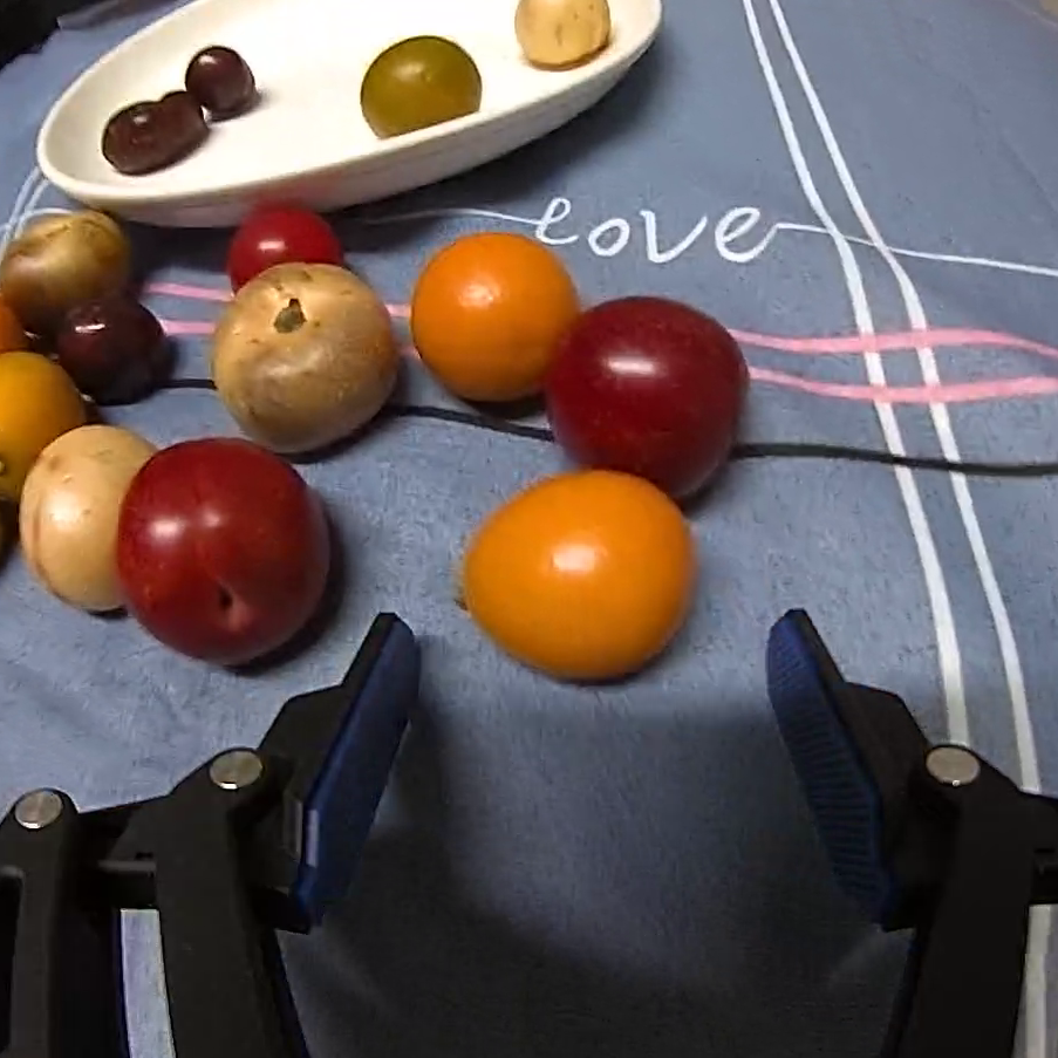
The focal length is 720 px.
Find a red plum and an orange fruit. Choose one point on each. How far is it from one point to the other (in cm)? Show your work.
Red plum: at (223, 550), depth ≈ 10.6 cm
Orange fruit: at (580, 573), depth ≈ 10.7 cm
Offset across the image ≈ 5.9 cm
Depth offset = 10.7 - 10.6 = 0.1 cm
Total distance = √(offset across the image² + depth offset²) = √(5.9² + 0.1²) = 5.9 cm
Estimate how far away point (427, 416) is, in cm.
16.0
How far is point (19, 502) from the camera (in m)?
0.13
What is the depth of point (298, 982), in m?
0.09
